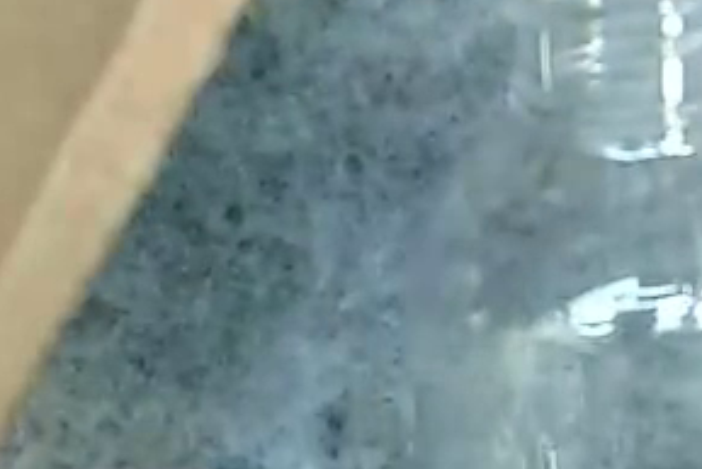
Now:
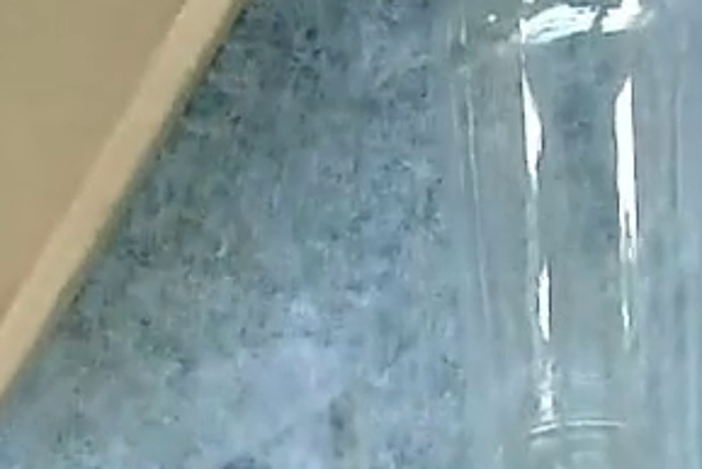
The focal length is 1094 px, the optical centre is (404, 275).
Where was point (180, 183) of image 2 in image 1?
[49, 415]
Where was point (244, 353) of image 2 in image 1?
out of view
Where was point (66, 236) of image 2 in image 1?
out of view
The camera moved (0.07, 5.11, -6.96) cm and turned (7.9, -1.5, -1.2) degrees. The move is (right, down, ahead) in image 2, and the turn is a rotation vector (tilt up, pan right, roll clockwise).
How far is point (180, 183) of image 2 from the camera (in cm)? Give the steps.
Same point in image 1: (49, 415)
Lens distortion: small
Corrected for the turn = (49, 415) rotated by (-7.9, 1.5, 1.2) degrees = (67, 563)
Disparity in y = 563 - 183 = 380 px
Pixels from centre = 563 - 275 = 288 px
Depth = (focal length * move down - pixels from centre * move ahead) / disparity = (1094 * 5.11 - 288 * (-6.96)) / 380 = (5590.34 - (-2004.48)) / 380 = 7594.82 / 380 = 20.0 cm
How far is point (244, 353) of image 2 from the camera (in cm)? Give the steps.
Same point in image 1: out of view, so can't triangulate
Estimated depth ≈ 21.2 cm
